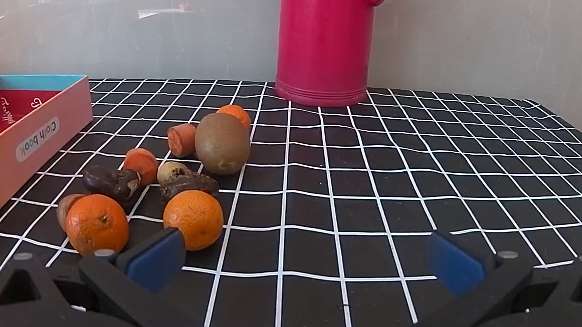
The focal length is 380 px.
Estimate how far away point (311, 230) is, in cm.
25.9
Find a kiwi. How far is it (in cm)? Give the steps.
Pixel: (222, 139)
Endpoints: (195, 143), (249, 143)
Size in the image = 249 - 195 = 54 px
Actual size: about 4.6 cm
Distance = focal length * actual size / size in the image = 380 * 4.6 / 54 = 32.4 cm
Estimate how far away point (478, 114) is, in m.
0.510
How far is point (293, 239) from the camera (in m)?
0.248
